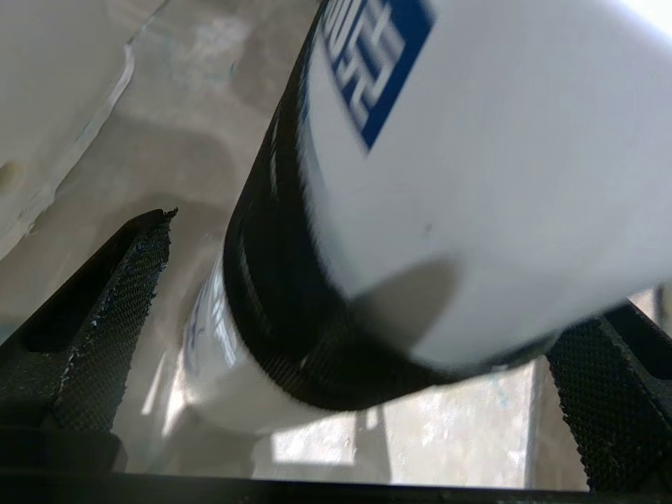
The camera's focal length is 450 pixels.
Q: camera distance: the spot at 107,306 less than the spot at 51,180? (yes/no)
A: yes
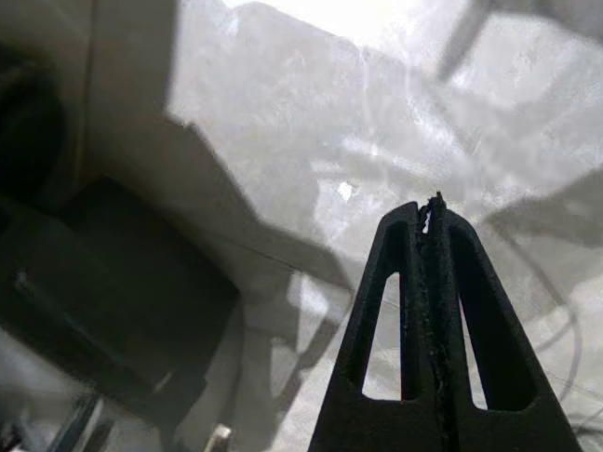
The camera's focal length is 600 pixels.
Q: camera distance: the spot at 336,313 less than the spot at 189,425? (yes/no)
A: no
